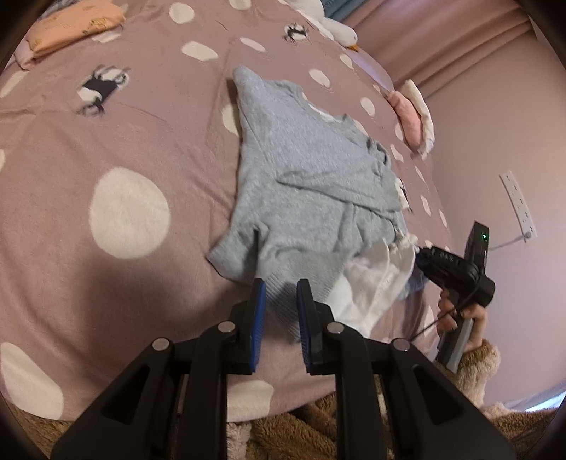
Query: i need the depth for the surface at column 253, row 99
Report lengths in cm.
Result: 22.0 cm.
Query: How far from the camera would you say the pink spotted bedspread @ column 106, row 142 is in cm?
Result: 13.2 cm.
Query: Judge whether the grey sweatshirt @ column 311, row 177 lies more than 50 cm away from the camera.
Result: No.
Query: More than 10 cm between the camera and the surface at column 461, row 275?
Result: Yes.
Query: Which is the more faraway one, the surface at column 204, row 230 or the surface at column 352, row 181?
Result: The surface at column 352, row 181.
Query: What's nearer the camera in this picture, the surface at column 429, row 94 or the surface at column 313, row 250?
Result: The surface at column 313, row 250.
Query: How far does the surface at column 443, row 169 lie from the point of view of this shot in cm?
Result: 109.7 cm.
